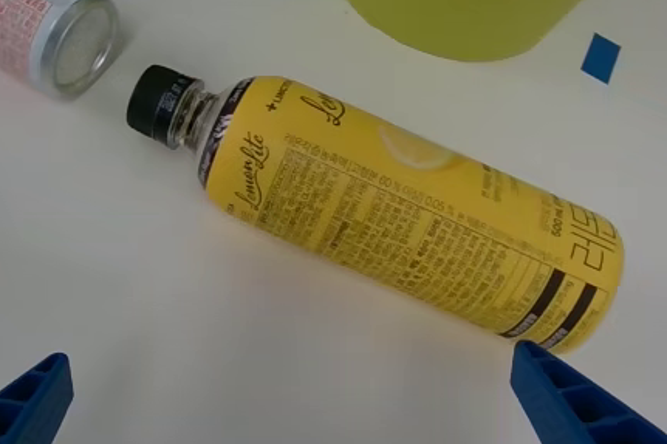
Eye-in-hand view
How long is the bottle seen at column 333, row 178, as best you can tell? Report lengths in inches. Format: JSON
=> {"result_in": 8.0}
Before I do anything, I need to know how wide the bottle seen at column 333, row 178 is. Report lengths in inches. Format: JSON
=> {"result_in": 2.3}
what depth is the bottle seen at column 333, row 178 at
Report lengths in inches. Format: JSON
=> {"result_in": 8.9}
